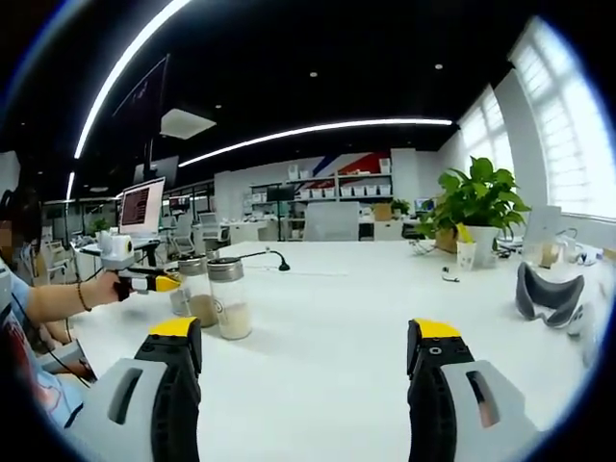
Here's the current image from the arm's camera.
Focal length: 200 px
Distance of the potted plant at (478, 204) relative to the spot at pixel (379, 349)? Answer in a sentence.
Taking depth into account, the spot at pixel (379, 349) and the potted plant at (478, 204) are 55.3 cm apart.

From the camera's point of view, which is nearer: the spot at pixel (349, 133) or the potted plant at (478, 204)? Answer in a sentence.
Checking the spot at pixel (349, 133) against the potted plant at (478, 204), the one with less depth is the potted plant at (478, 204).

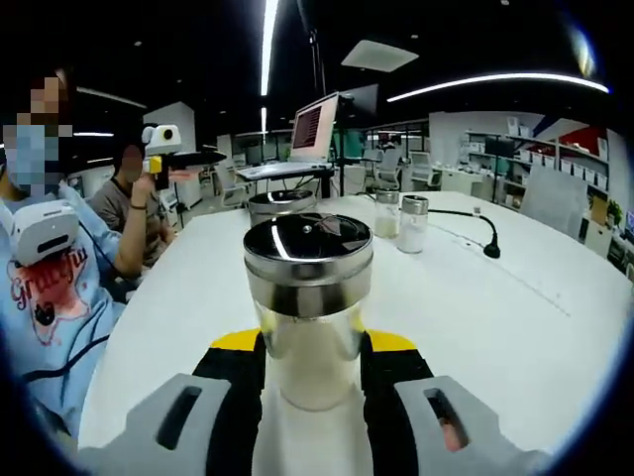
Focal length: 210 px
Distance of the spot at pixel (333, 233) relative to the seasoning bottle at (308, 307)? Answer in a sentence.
Taking depth into account, the seasoning bottle at (308, 307) and the spot at pixel (333, 233) are 3.1 cm apart.

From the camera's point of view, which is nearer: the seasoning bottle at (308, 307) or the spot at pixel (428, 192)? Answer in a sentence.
Checking the seasoning bottle at (308, 307) against the spot at pixel (428, 192), the one with less depth is the seasoning bottle at (308, 307).

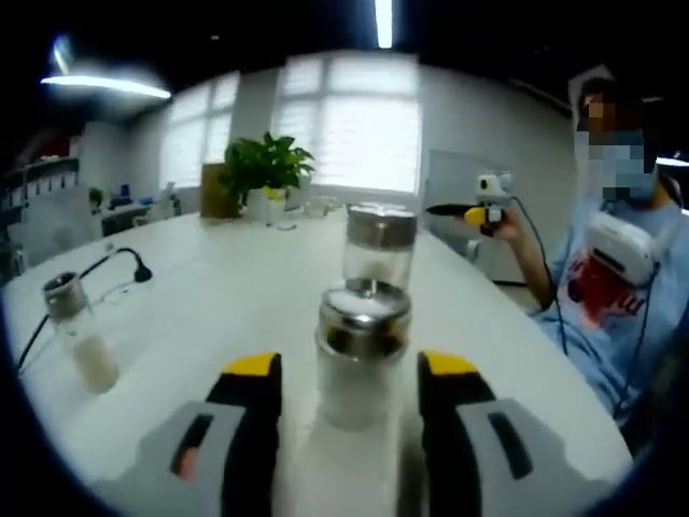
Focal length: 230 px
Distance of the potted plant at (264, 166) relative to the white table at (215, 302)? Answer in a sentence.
Taking depth into account, the white table at (215, 302) and the potted plant at (264, 166) are 68.0 cm apart.

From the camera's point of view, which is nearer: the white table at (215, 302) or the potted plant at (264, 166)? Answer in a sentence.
Checking the white table at (215, 302) against the potted plant at (264, 166), the one with less depth is the white table.

